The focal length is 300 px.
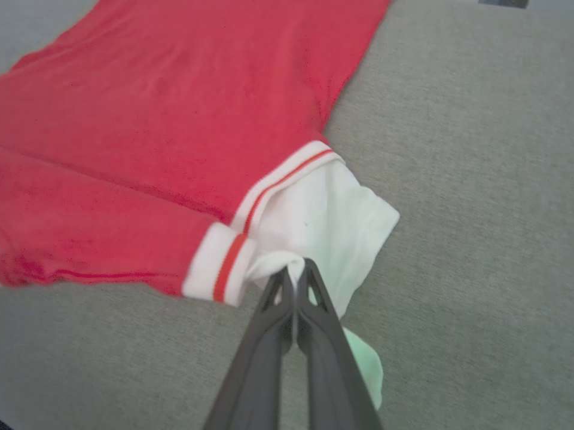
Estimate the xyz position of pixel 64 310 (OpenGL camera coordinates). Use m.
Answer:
(-0.166, -0.072, -0.217)

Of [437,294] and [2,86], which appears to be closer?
[437,294]

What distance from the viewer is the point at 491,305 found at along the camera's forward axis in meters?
0.175

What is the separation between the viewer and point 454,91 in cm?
23.7

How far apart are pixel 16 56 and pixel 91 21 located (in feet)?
0.387

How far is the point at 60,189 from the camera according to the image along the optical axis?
0.639 ft

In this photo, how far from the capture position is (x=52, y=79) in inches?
10.34

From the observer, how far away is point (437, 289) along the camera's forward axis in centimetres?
18.1

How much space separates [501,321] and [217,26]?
319 millimetres

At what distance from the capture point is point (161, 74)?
25.2 cm

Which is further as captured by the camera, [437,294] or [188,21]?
[188,21]

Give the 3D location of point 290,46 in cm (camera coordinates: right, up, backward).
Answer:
(0.3, 13.9, -24.0)

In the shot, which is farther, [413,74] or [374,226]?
[413,74]

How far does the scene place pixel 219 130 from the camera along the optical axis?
218 mm

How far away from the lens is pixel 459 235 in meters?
0.191

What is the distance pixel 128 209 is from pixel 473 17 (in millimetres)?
345

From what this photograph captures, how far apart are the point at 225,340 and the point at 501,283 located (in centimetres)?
17.8

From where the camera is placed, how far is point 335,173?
0.173 m

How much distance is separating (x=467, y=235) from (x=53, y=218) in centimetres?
26.7

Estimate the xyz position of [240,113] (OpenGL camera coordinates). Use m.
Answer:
(-0.035, 0.076, -0.221)

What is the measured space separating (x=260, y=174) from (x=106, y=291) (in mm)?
143
